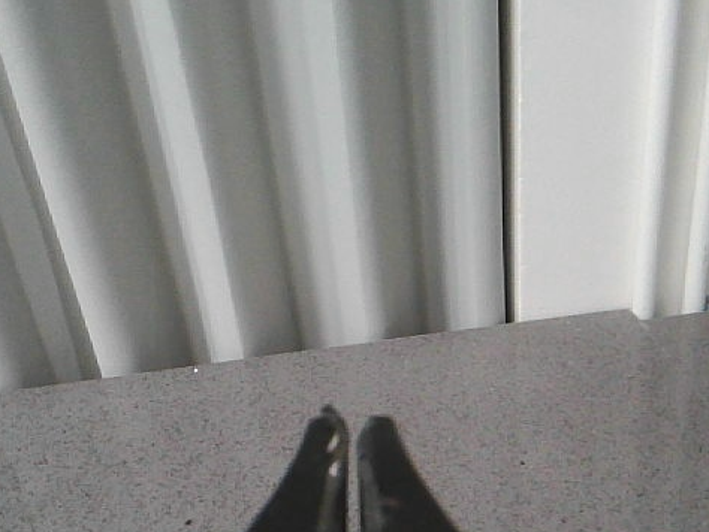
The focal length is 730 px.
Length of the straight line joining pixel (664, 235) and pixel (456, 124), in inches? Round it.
Looks like 9 inches.

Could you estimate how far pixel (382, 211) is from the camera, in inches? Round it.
I'd say 27 inches.

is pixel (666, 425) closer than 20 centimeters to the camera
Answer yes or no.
no

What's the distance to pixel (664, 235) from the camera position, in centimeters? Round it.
About 69 centimeters from the camera.

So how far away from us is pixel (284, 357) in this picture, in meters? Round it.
I'd say 0.73 meters.

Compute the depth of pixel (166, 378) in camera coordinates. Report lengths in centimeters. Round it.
Pixel (166, 378) sits about 72 centimeters away.

